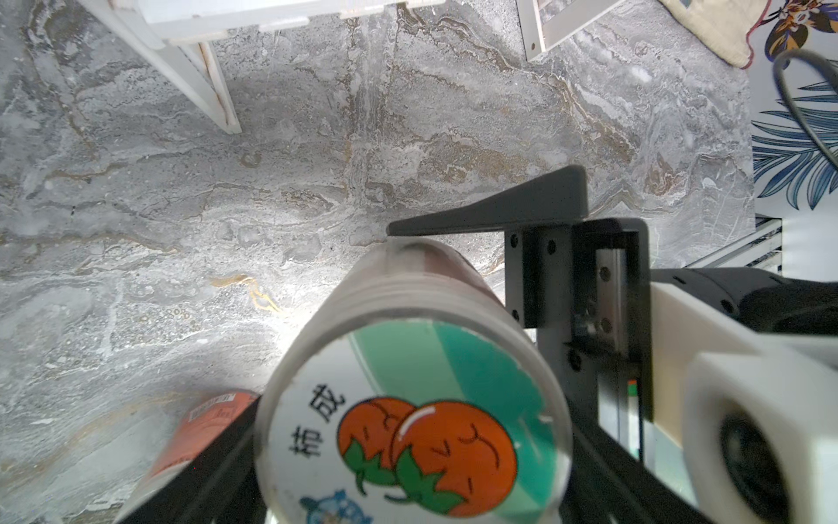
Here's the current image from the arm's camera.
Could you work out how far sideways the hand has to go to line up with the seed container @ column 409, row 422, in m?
Looks like 0.001 metres to the left.
